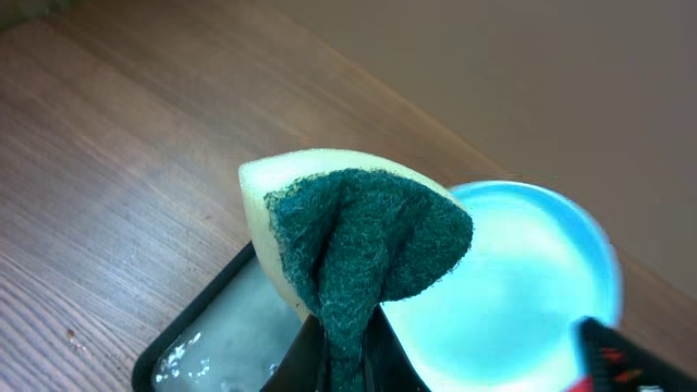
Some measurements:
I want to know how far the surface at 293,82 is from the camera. Around 539 millimetres
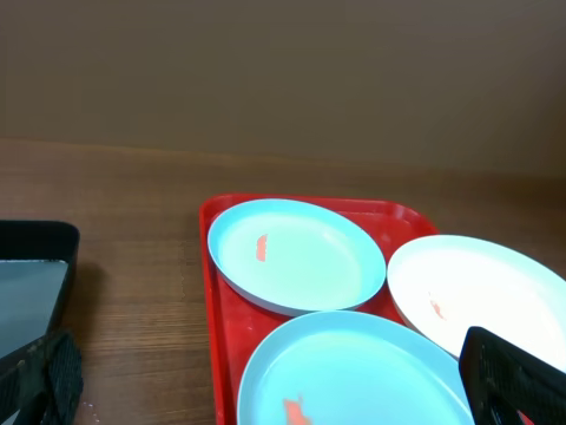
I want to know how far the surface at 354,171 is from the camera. Around 651 millimetres
